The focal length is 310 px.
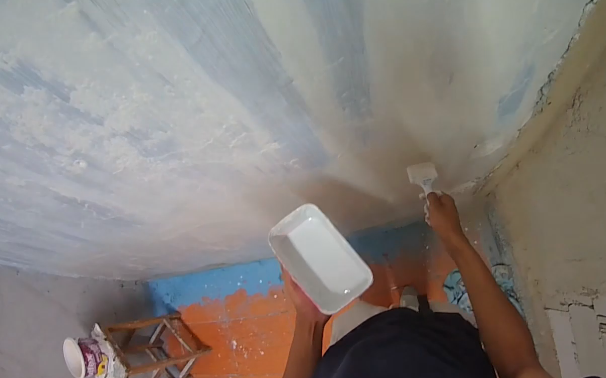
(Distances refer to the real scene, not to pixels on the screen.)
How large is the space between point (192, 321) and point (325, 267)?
5.132 ft

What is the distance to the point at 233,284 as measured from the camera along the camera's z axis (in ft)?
5.705

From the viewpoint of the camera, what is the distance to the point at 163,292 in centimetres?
186.9

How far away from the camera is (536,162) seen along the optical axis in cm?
79.0

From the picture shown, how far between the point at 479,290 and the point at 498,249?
1.121 meters

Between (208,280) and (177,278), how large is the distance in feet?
0.931

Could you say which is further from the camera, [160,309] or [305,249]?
[160,309]

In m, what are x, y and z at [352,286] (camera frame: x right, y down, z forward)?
(0.092, 0.189, 0.574)

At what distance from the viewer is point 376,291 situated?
4.824ft

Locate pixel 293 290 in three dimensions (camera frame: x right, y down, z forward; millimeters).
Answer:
(-22, 187, 555)

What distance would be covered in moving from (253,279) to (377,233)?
2.443 ft

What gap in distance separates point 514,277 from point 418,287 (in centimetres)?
49.7

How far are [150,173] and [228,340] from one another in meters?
1.452

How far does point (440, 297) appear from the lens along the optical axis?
4.520 ft

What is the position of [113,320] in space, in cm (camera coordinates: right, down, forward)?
(-131.5, 84.9, 165.4)

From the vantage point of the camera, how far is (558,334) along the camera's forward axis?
842mm

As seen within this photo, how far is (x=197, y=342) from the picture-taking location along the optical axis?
172.6 cm

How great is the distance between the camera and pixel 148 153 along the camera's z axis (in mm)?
496

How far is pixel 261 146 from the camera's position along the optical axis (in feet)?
1.811
